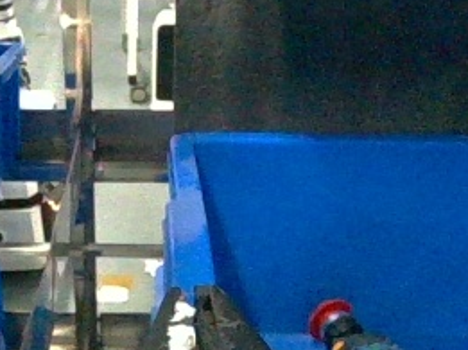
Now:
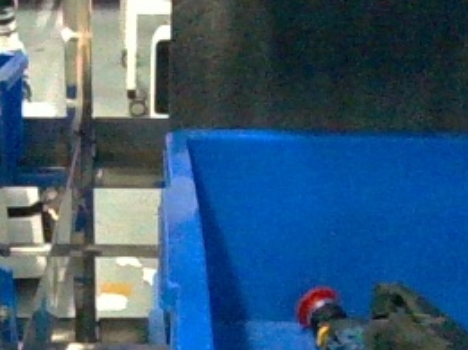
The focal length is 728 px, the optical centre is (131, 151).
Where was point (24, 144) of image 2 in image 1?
[20, 137]
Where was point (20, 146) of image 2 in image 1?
[17, 139]
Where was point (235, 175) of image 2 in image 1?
[244, 180]
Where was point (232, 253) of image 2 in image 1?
[240, 263]
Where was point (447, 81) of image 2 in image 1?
out of view
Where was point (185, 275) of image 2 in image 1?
hidden
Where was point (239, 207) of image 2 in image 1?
[248, 214]
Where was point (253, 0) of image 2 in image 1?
out of view
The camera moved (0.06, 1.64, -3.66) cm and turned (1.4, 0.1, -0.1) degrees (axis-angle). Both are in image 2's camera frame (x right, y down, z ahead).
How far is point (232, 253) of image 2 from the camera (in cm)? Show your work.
In image 1: (240, 263)
Lens distortion: small
With the camera's turn undone = (240, 263) rotated by (-1.4, -0.1, 0.1) degrees = (239, 281)
Shift in y = 281 - 253 = 28 px
Pixels from centre = 281 - 151 = 130 px
Depth = (focal length * move down - pixels from centre * move ahead) / shift = (728 * 1.64 - 130 * (-3.66)) / 28 = (1193.92 - (-475.8)) / 28 = 1669.72 / 28 = 59.6 cm
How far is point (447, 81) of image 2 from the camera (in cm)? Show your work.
In image 1: out of view, so can't triangulate
Depth by eye ~ 55.9 cm
